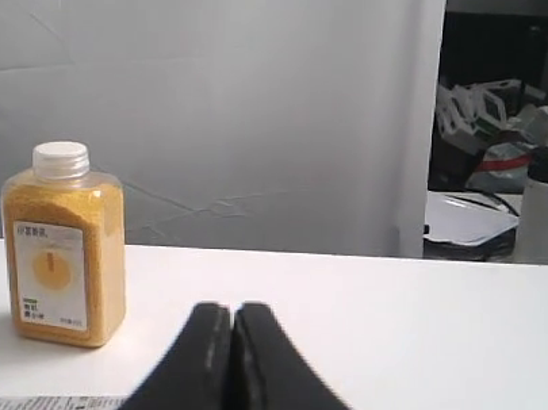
Point to the yellow bottle.
(62, 249)
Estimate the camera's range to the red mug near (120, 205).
This photo doesn't show any red mug.
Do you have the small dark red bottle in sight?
No.
